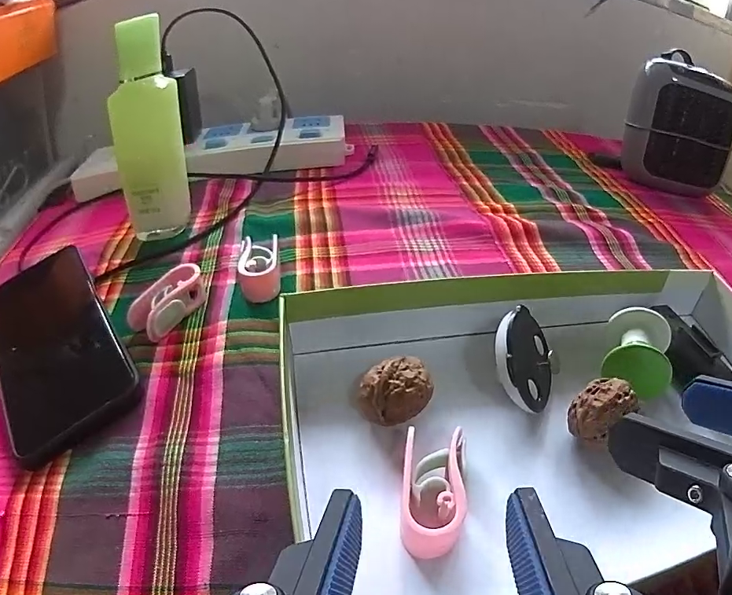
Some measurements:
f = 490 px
how far away is the upright pink plastic clip seen at (433, 502) from the camera in this shot
[A] 7.8 cm
[B] 15.3 cm
[C] 30.0 cm
[D] 58.9 cm
-> [B] 15.3 cm
I'd like the distance from the camera to the white cardboard tray seen at (630, 522).
[A] 7.0 cm
[B] 14.9 cm
[C] 3.3 cm
-> [B] 14.9 cm
Quick one: depth of the point at (459, 523)?
[A] 13.7 cm
[B] 59.6 cm
[C] 28.6 cm
[D] 124.2 cm
-> [A] 13.7 cm
When you look at this picture and think about how far things are from the camera, which would you say is nearer, the point at (189, 527) or the point at (311, 358)?
[A] the point at (189, 527)
[B] the point at (311, 358)
-> [A] the point at (189, 527)
Estimate the true distance between the white cardboard tray seen at (630, 522) and the upright pink plastic clip seen at (433, 502).
[A] 12.9 cm
[B] 4.8 cm
[C] 7.9 cm
-> [C] 7.9 cm
